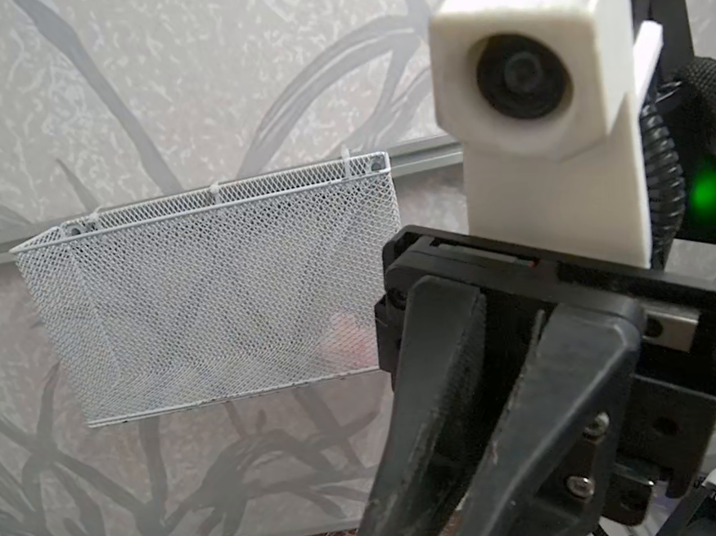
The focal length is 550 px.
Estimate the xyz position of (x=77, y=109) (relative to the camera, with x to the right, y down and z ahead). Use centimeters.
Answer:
(-28.6, -14.8, 58.5)

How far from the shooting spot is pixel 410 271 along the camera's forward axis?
6.30 inches

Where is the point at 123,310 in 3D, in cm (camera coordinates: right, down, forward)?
(-25.3, 4.6, 59.8)

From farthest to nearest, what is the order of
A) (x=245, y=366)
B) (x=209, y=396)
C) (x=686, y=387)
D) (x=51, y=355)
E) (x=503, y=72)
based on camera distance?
(x=51, y=355) > (x=245, y=366) > (x=209, y=396) > (x=686, y=387) > (x=503, y=72)

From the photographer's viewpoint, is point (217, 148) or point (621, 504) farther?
point (217, 148)

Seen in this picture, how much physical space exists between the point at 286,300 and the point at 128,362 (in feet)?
0.59

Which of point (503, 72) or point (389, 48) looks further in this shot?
point (389, 48)

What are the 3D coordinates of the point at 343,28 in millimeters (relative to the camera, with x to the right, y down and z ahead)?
(-14, -216, 562)

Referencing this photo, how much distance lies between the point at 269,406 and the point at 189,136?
303 millimetres

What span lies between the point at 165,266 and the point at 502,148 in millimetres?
522

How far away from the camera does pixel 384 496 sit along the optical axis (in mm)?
117

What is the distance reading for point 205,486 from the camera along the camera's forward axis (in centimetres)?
69.0

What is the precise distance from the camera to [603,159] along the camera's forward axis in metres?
0.13

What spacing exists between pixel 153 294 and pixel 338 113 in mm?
264

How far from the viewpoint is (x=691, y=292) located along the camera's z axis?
5.50 inches

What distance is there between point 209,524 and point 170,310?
0.29 metres

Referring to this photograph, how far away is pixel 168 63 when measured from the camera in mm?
573

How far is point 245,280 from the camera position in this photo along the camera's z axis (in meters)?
0.59

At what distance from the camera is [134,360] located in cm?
59.3

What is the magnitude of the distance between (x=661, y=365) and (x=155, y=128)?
55.2 cm

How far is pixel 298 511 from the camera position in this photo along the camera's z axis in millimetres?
697

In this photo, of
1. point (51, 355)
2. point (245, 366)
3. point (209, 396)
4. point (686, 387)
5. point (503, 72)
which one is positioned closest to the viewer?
point (503, 72)

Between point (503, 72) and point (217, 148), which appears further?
point (217, 148)
